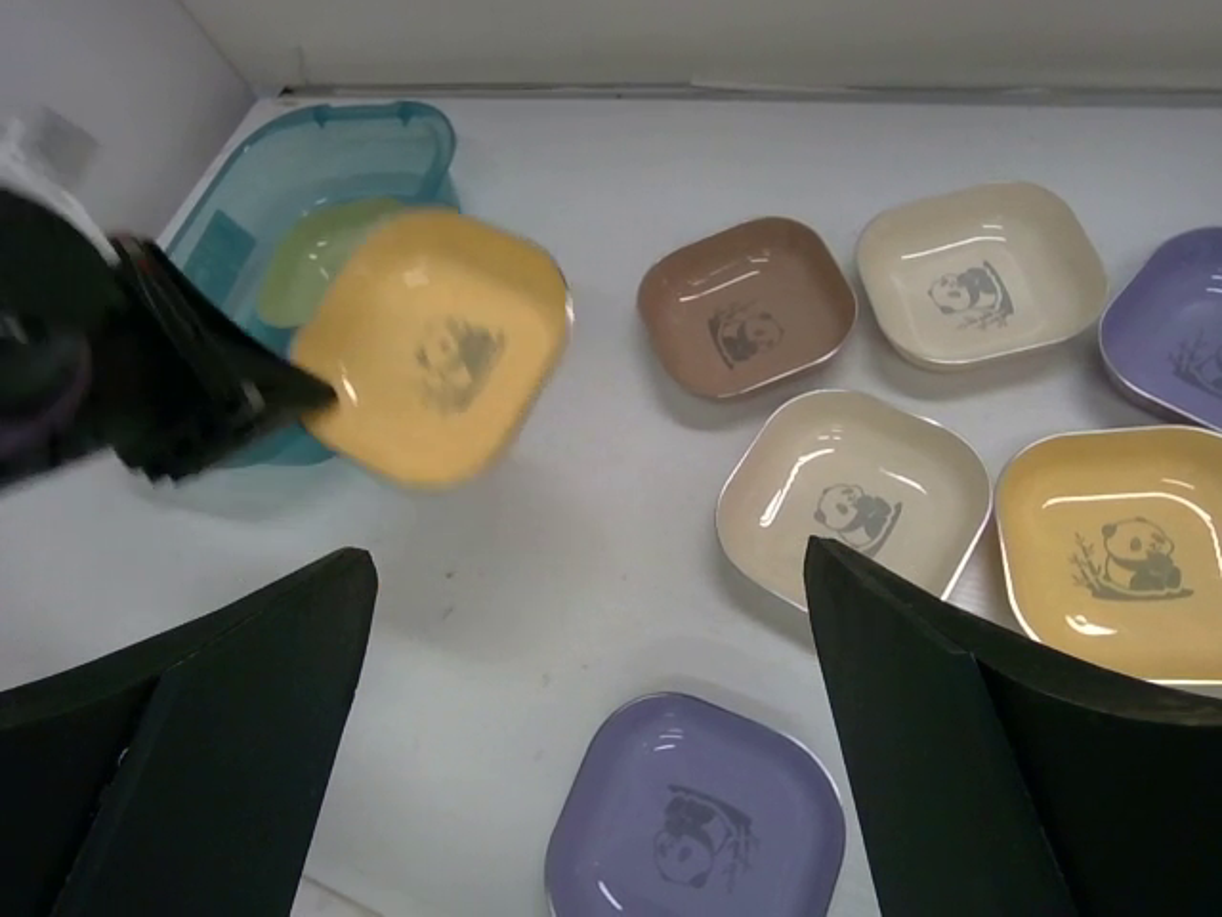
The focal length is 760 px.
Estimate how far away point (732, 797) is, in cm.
42.0
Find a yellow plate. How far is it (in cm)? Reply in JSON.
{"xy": [434, 335], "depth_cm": 42.2}
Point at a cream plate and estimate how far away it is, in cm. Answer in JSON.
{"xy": [842, 467], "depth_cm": 49.6}
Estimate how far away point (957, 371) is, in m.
0.51
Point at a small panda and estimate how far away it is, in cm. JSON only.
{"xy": [1138, 564], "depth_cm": 42.1}
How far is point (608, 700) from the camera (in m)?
0.47
